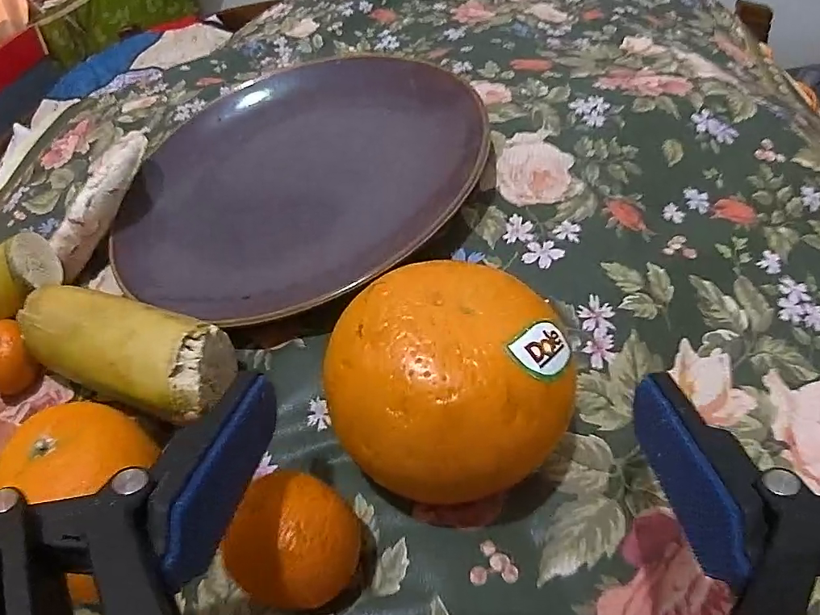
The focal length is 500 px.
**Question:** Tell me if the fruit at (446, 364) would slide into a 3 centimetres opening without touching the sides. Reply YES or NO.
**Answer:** NO

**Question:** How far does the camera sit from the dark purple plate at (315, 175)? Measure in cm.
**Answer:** 23.5 centimetres

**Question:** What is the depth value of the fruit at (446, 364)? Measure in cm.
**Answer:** 10.8 centimetres

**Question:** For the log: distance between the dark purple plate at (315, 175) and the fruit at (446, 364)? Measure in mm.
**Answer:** 155 millimetres

